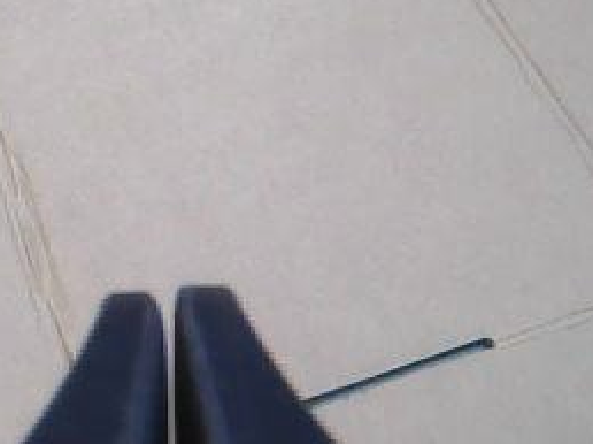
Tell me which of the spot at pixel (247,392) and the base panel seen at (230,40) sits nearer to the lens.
The spot at pixel (247,392)
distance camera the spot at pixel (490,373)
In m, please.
0.344 m
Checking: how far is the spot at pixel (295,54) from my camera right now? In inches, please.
15.7 in
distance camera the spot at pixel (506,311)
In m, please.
0.353 m
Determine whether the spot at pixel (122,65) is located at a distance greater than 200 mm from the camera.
Yes
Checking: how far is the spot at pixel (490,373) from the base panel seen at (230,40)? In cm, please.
14.5 cm
